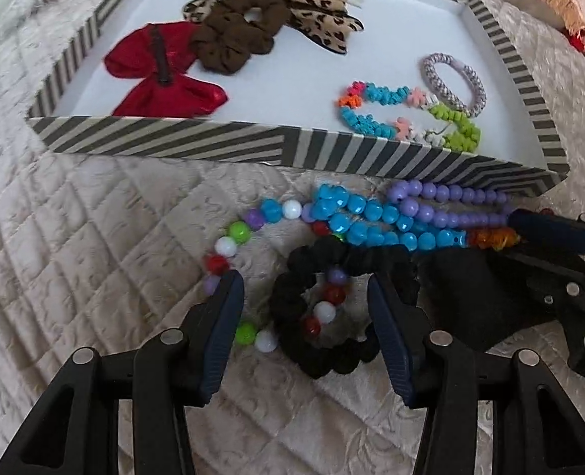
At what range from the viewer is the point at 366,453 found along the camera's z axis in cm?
11.5

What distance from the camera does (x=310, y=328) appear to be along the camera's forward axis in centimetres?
12.4

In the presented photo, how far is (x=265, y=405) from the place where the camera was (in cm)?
11.9

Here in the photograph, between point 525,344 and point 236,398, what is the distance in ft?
0.52

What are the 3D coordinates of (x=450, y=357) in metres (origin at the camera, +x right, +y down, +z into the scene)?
(0.040, 0.032, 0.069)

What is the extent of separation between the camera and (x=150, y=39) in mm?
154

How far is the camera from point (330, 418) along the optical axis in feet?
0.39

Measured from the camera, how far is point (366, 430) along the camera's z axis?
0.387 ft

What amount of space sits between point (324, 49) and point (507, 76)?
158 millimetres

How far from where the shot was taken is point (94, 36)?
0.15 meters

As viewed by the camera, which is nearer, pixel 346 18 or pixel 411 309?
pixel 411 309

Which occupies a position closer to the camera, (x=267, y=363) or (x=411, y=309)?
(x=411, y=309)

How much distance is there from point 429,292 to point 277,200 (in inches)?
3.39

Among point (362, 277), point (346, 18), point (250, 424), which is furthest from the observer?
point (346, 18)

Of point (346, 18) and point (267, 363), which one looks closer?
point (267, 363)

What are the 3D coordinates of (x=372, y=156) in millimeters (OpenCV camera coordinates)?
(38, -38, 139)

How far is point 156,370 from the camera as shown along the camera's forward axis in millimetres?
67

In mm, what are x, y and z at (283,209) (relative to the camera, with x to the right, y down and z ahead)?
(-4, -13, 145)

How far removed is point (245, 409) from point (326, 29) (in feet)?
0.74

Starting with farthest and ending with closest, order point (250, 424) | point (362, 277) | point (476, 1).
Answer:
point (476, 1), point (362, 277), point (250, 424)

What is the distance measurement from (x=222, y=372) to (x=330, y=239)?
0.233ft

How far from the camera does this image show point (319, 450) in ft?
0.38

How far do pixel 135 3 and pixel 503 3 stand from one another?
1.629 feet
